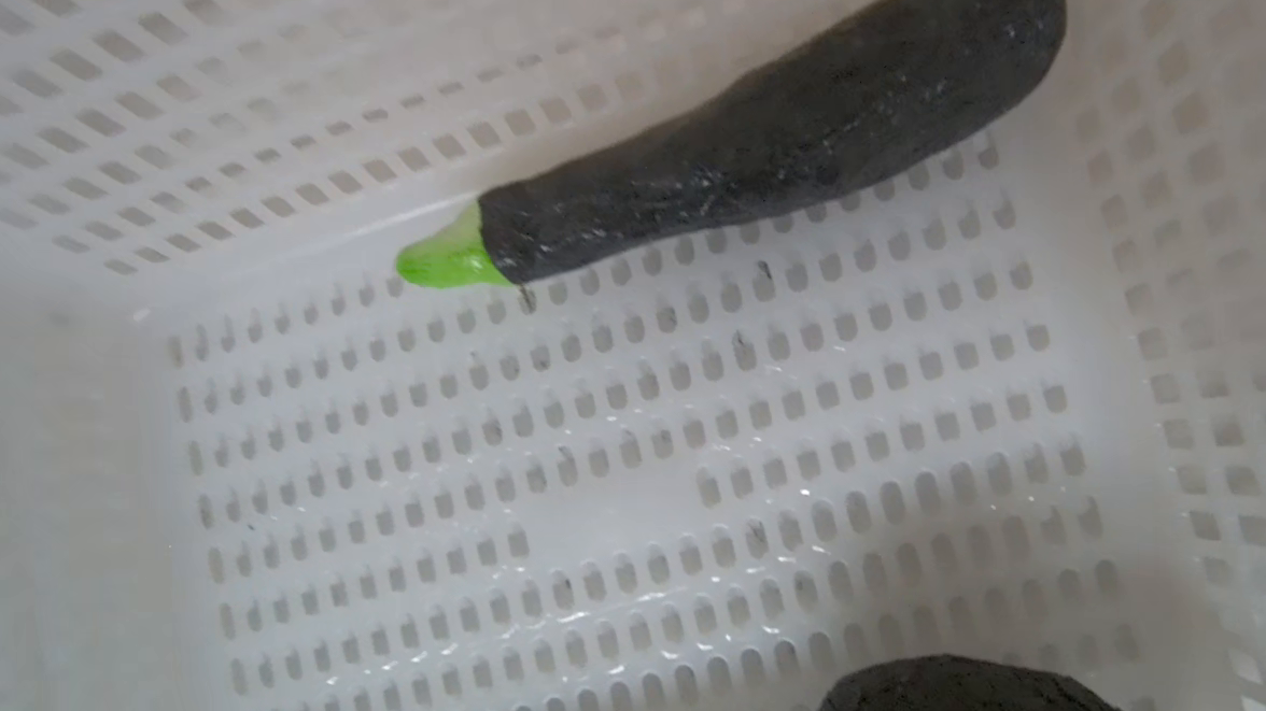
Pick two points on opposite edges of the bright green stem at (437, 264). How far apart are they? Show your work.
Real size ≈ 2.2 cm
Endpoints: (403, 278), (483, 246)
Size in pixels = sqrt((483 - 403)^2 + (278 - 246)^2) = 86 px
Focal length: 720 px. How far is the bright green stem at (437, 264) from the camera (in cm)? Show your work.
Depth = focal length * real size / size in pixels = 720 * 2.2 / 86 = 18.4 cm
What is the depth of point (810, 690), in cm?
19.8
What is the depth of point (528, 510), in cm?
20.9
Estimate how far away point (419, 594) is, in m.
0.214
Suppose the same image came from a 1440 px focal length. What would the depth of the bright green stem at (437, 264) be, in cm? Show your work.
Depth = focal length * real size / size in pixels = 1440 * 2.2 / 86 = 36.8 cm
